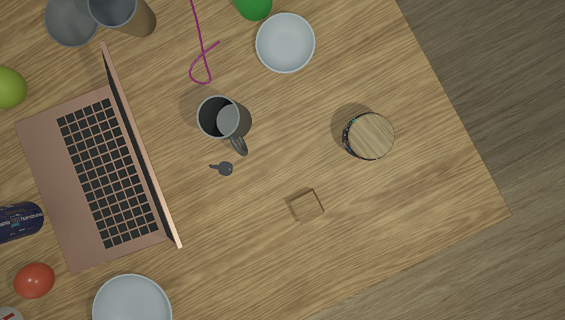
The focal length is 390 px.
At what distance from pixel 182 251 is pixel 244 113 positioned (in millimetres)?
295

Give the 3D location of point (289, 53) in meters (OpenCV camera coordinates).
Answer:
(0.013, -0.192, 0.701)

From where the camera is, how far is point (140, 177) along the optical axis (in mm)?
726

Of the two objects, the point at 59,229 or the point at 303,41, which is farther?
the point at 59,229

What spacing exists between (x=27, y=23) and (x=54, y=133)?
0.218 meters

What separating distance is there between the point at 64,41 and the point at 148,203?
0.339 m

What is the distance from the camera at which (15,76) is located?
0.705 metres

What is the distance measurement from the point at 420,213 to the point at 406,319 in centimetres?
80.2

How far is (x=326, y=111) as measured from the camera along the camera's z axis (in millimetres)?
704

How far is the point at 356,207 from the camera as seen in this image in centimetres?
70.6

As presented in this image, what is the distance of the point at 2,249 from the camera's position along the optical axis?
0.769m

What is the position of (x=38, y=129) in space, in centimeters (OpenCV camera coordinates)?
(-46.4, -5.8, 74.0)

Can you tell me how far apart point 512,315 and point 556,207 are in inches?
15.28

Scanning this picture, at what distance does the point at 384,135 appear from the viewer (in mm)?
583

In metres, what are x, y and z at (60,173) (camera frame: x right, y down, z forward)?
(-0.423, 0.025, 0.740)

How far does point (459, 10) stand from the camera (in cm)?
127.8

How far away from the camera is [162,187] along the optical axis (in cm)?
73.6

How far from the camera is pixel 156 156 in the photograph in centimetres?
73.4

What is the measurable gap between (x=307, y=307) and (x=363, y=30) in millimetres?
514
